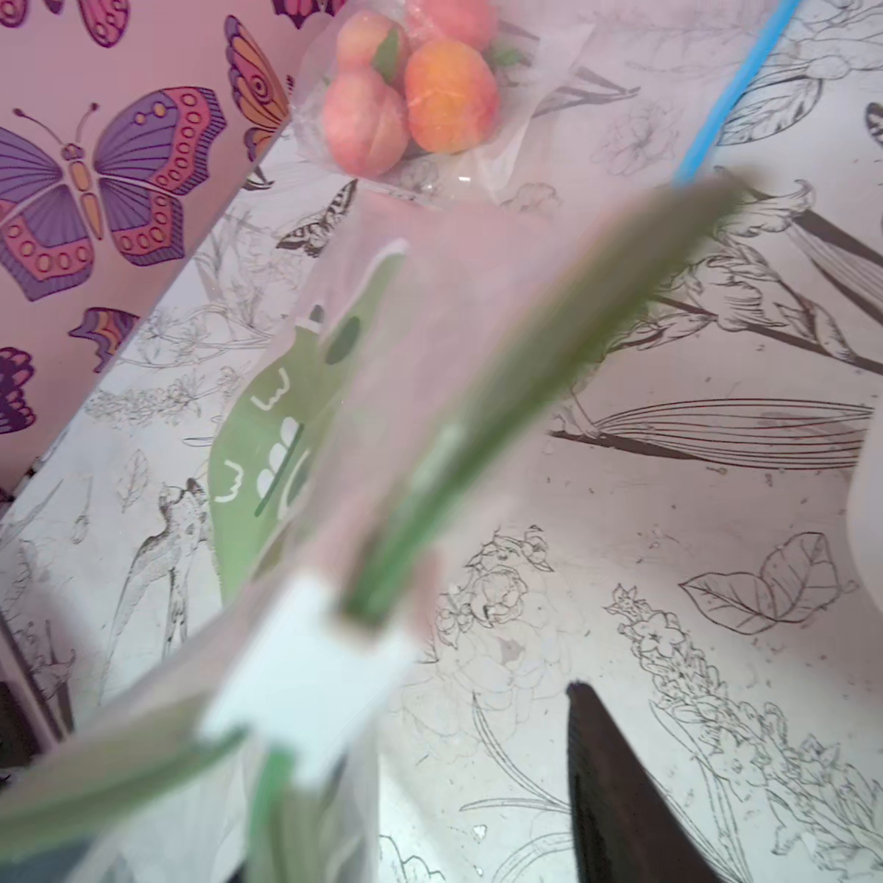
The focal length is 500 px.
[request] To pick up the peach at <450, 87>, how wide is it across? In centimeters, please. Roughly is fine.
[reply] about 7 centimeters
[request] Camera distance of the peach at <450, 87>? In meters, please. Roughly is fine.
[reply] about 0.35 meters
